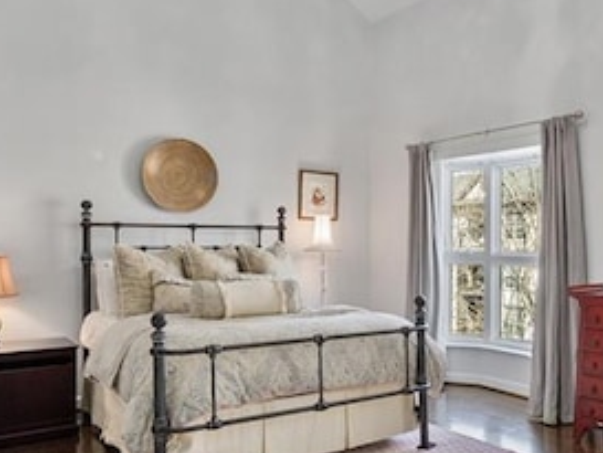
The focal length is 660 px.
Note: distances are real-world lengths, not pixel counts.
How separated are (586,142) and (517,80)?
845 millimetres

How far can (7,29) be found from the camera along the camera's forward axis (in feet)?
16.8

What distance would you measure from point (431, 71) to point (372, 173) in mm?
1206

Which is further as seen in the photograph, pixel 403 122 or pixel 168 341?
pixel 403 122

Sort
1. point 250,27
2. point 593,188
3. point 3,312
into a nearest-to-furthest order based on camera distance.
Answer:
point 593,188
point 3,312
point 250,27

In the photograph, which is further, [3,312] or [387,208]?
[387,208]

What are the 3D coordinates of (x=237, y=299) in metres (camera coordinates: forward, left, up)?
(4.28, 0.36, -0.46)

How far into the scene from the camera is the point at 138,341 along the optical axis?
12.1ft

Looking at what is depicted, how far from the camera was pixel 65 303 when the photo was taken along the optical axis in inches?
206

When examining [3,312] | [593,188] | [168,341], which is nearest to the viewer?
[168,341]

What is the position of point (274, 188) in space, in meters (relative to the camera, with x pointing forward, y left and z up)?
(6.03, 0.19, 0.33)

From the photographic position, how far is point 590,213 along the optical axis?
423cm

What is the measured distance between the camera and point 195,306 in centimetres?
430

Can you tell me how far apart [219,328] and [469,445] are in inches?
63.9

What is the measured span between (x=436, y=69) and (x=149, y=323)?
3273mm

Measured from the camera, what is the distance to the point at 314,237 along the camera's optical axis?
596 cm

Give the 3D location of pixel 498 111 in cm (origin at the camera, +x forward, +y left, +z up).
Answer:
(503, -155, 91)

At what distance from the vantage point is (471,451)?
3.71 m

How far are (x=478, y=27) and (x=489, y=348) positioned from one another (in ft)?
8.67

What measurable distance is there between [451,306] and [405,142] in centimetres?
156

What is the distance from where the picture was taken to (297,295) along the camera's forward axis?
4.52 m

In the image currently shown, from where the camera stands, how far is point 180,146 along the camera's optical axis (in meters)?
5.56

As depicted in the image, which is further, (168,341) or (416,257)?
(416,257)
